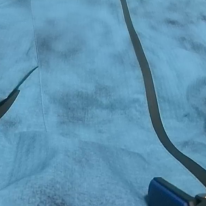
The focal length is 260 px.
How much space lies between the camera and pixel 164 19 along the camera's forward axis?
18.53 inches

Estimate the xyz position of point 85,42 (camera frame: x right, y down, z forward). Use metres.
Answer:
(-0.025, -0.093, 0.393)

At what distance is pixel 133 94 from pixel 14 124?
152 mm

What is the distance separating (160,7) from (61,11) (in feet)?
0.662

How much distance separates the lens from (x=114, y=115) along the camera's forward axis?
0.306 metres

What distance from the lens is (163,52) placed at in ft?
1.276

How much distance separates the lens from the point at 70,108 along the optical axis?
30.2 centimetres

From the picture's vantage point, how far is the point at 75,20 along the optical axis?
0.438 m

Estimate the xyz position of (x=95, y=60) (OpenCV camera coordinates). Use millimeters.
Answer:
(-11, -60, 366)

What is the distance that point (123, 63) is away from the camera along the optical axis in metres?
0.367

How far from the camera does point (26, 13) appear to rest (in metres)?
0.441

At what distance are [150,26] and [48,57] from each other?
19.7cm

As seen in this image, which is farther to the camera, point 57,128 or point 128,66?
point 128,66

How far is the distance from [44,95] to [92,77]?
70 mm

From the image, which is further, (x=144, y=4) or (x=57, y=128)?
(x=144, y=4)

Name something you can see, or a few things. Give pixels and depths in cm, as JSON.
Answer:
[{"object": "large teal zip-up jacket", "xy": [85, 66], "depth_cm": 35.7}]

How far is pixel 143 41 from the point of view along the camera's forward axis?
0.409 m

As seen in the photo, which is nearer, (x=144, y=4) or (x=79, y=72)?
(x=79, y=72)
